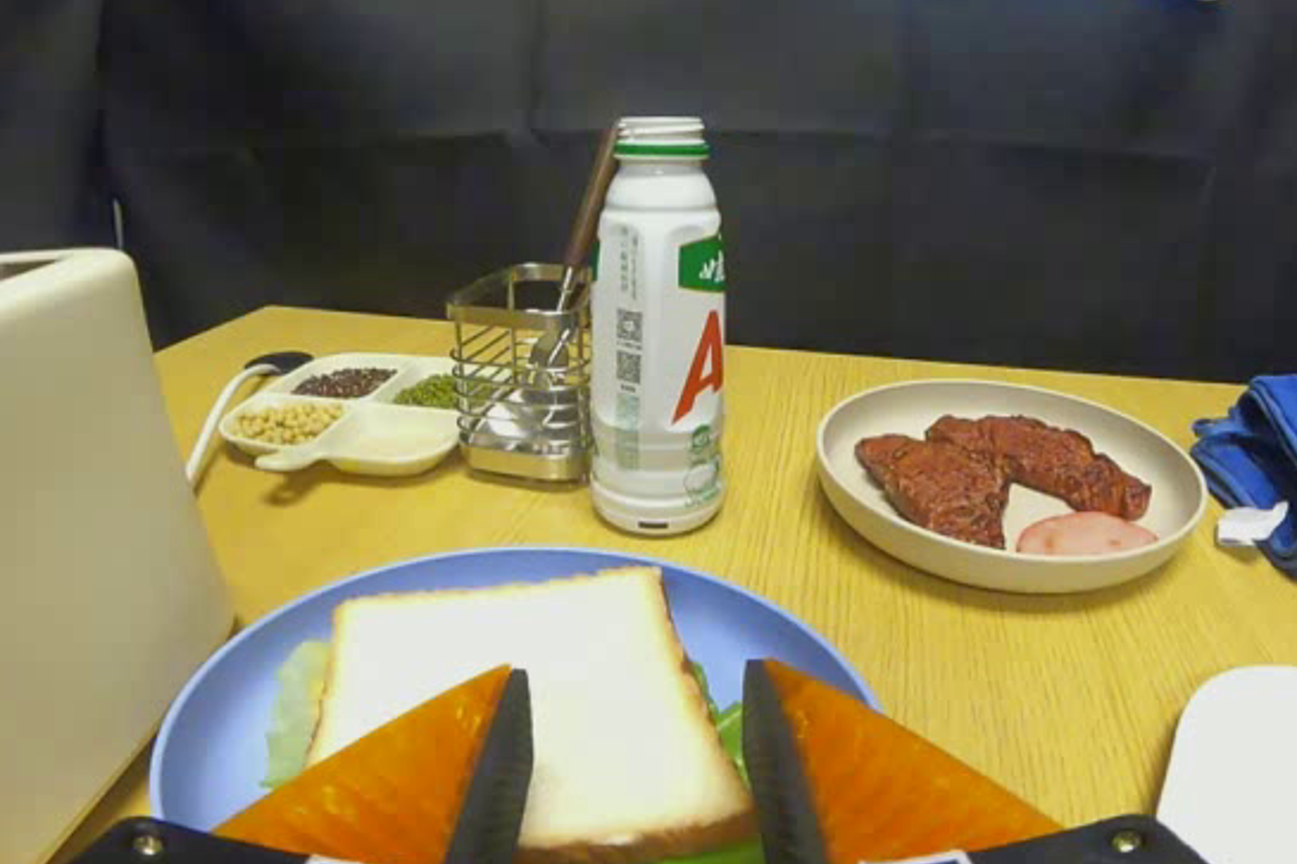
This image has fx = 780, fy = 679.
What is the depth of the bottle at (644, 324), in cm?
34.0
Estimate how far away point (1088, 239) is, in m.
0.601
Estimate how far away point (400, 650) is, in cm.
17.1
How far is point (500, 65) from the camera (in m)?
0.658
